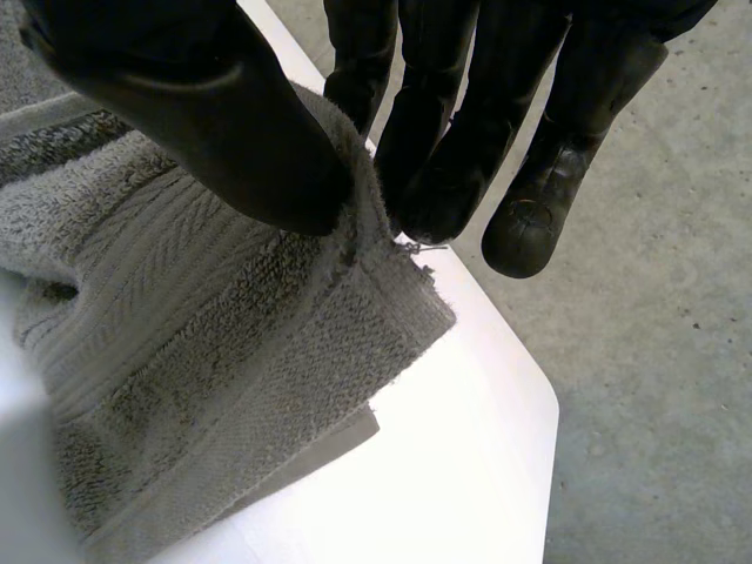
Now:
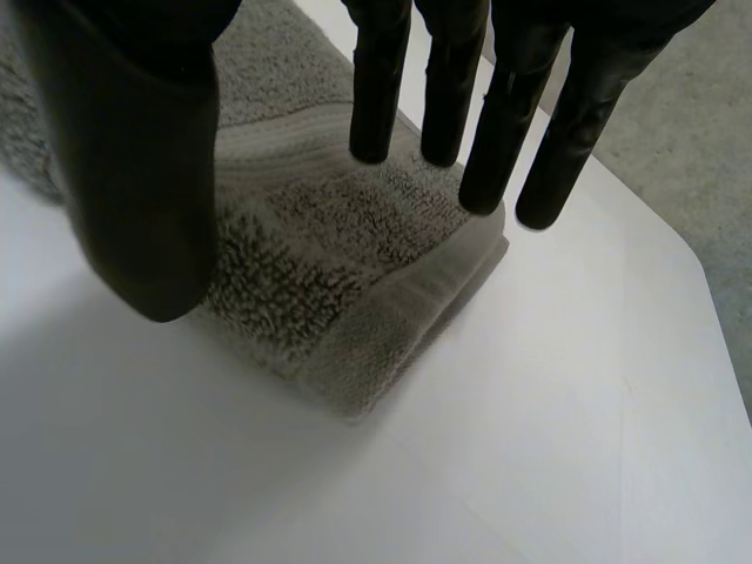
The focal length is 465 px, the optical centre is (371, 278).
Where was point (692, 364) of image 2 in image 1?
[508, 503]
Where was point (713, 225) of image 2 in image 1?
[574, 377]
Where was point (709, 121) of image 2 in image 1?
[577, 300]
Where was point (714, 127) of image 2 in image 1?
[580, 305]
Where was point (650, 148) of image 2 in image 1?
[535, 308]
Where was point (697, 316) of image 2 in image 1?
[532, 459]
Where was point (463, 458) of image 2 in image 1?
out of view
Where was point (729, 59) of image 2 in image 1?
[593, 260]
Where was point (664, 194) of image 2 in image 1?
[541, 345]
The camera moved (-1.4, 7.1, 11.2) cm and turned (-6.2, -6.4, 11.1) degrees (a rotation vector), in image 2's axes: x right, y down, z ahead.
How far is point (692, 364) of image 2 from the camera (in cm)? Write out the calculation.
Match in image 1: (508, 503)
Lens distortion: small
Corrected for the turn = (508, 503) rotated by (6.2, 6.4, -11.1) degrees = (596, 417)
Parallax in x = 596 - 692 = -96 px
Pixels from centre = 596 - 371 = 225 px
Depth = (focal length × move right - pixels from centre × move ahead) / parallax = (465 × (-1.4) - 225 × 11.2) / (-96) = (-651 - 2520) / (-96) = -3171 / (-96) = 33.0 cm
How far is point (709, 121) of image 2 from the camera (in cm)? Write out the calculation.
Match in image 1: (577, 300)
Lens distortion: small
Corrected for the turn = (577, 300) rotated by (6.2, 6.4, -11.1) degrees = (639, 202)
Parallax in y = 202 - 121 = 81 px
Pixels from centre = 202 - 278 = -76 px
Depth = (focal length × move down - pixels from centre × move ahead) / parallax = (465 × 7.1 - (-76) × 11.2) / 81 = (3301.5 - (-851.2)) / 81 = 4152.7 / 81 = 51.3 cm
